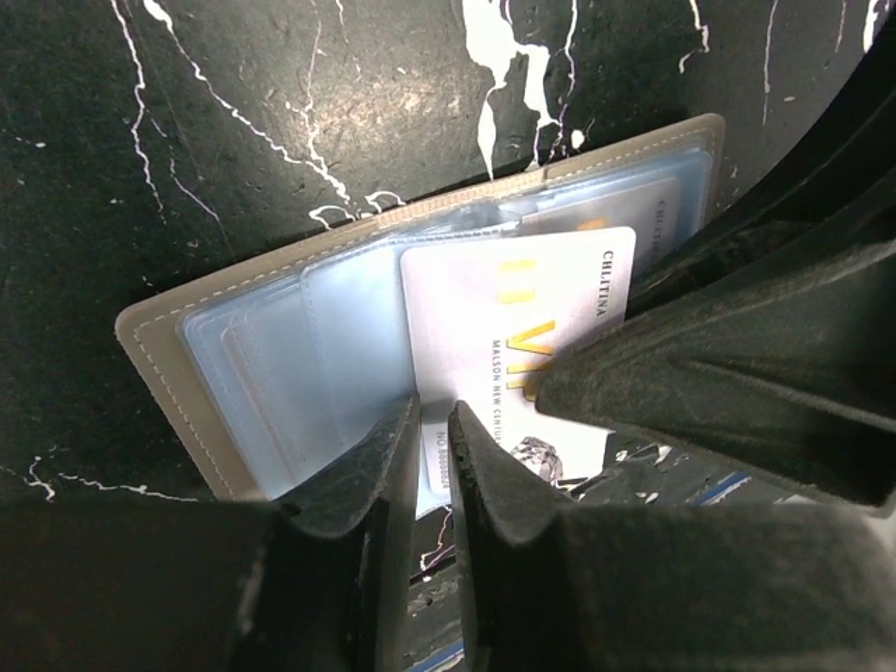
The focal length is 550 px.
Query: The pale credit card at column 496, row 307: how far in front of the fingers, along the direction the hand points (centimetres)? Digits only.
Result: 1.1
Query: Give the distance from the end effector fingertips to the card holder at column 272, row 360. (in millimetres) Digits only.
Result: 45
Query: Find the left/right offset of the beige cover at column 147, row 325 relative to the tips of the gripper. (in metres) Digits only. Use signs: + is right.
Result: -0.059
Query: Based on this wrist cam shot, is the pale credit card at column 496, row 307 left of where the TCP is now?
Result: no
